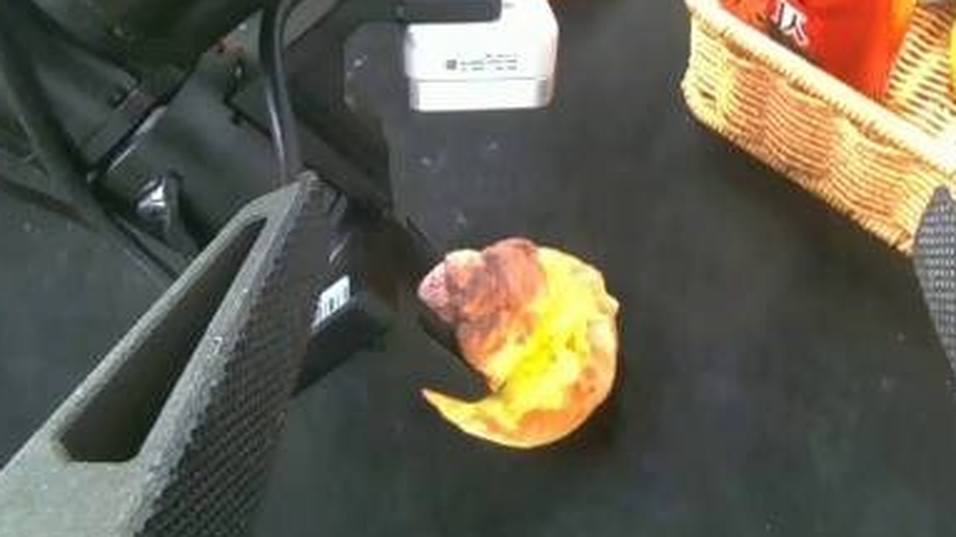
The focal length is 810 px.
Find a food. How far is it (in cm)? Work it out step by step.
Pixel: (525, 303)
Edges: (519, 241), (519, 445)
Size in the image = 445 - 241 = 204 px
Real size: about 7.2 cm
Depth = focal length * real size / size in the image = 810 * 7.2 / 204 = 28.6 cm
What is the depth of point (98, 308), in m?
0.368
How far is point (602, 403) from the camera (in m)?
0.316
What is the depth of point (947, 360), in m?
0.308
